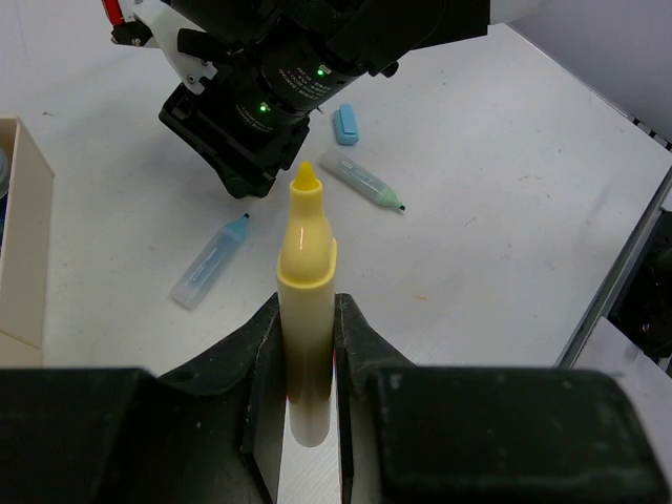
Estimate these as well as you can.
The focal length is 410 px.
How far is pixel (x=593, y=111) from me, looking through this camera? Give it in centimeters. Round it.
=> That's 58 centimeters.
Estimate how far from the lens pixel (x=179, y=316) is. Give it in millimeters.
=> Maybe 350 millimeters.
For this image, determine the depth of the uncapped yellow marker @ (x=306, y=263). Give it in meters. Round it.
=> The depth is 0.09 meters.
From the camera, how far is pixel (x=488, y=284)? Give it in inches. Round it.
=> 17 inches, roughly.
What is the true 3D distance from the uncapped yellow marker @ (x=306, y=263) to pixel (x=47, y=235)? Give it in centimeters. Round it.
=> About 35 centimeters.
